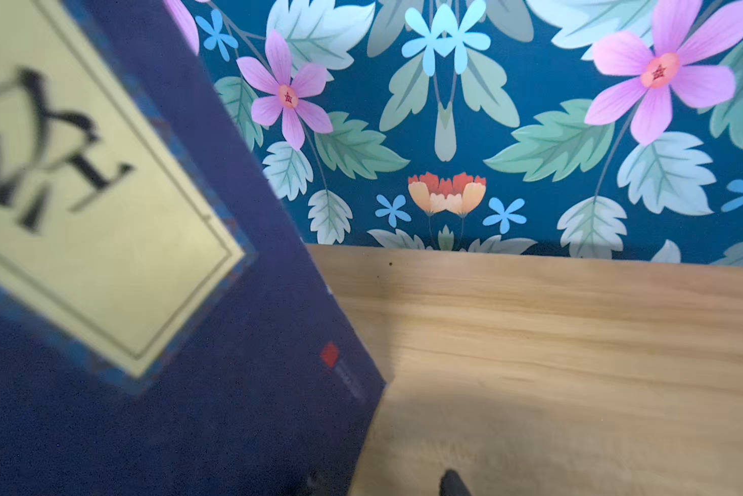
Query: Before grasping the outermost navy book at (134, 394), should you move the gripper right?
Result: no
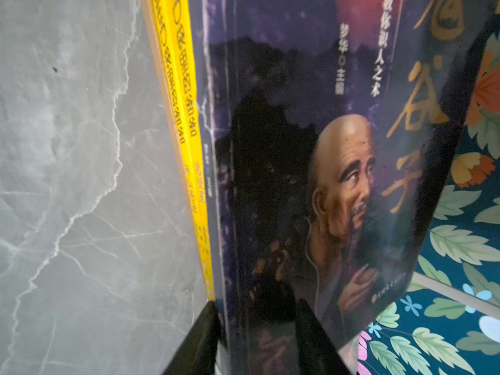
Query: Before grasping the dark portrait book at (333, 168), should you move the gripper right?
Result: yes
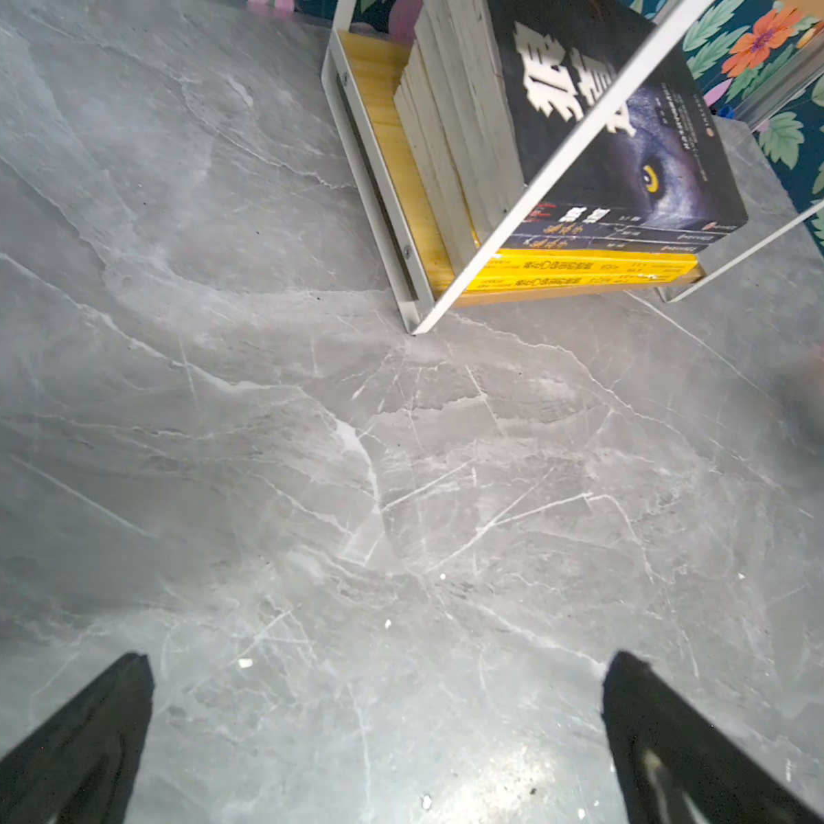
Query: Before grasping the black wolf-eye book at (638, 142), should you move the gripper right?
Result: yes
